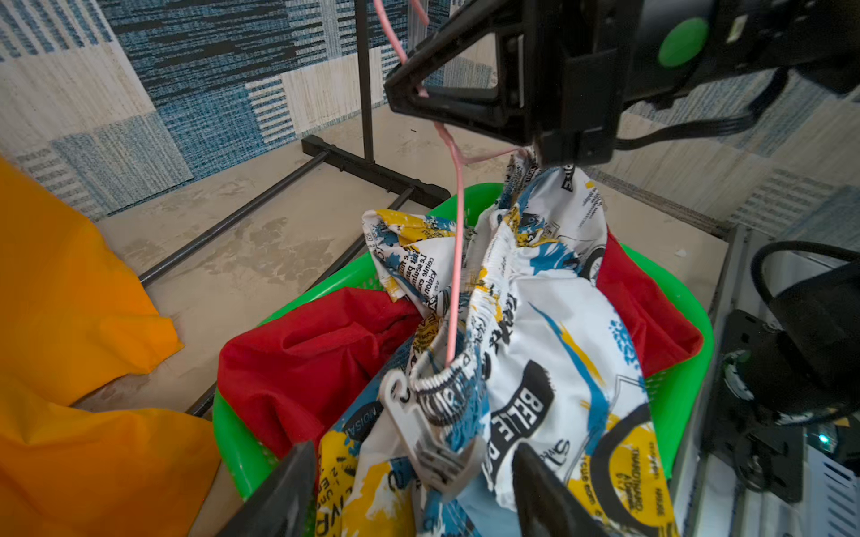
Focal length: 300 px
the white clothespin at pixel (434, 458) gripper-relative location: right 0.3 inches / down 1.4 inches / forward 0.5 inches
the printed shorts at pixel (534, 325) side-to-side offset from the gripper axis: right 2.9 inches
forward gap from fingertips along the gripper's axis to the printed shorts at pixel (534, 325): 3.4 inches
